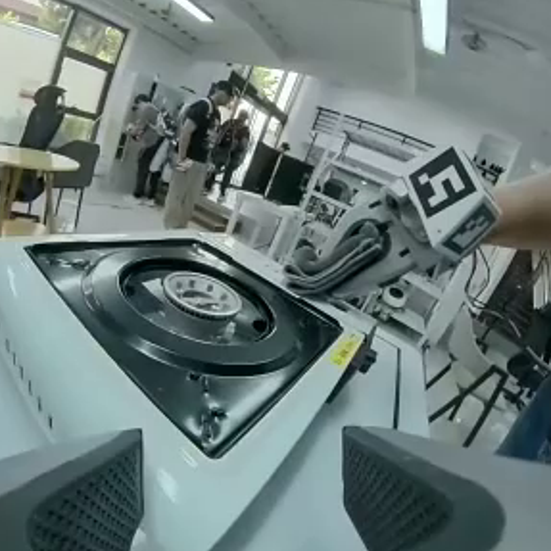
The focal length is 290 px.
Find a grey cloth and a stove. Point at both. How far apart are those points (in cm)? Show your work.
Grey cloth: pixel (311, 273), depth ~ 32.0 cm
Stove: pixel (95, 348), depth ~ 15.8 cm
Offset across the image ~ 17.2 cm
Depth offset = 32.0 - 15.8 = 16.2 cm
Straight-line distance = sqrt(offset across the image**2 + depth offset**2) = sqrt(17.2**2 + 16.2**2) = 23.6 cm
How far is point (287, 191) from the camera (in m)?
2.974
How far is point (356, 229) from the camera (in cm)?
32.2
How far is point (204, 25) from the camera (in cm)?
359.9
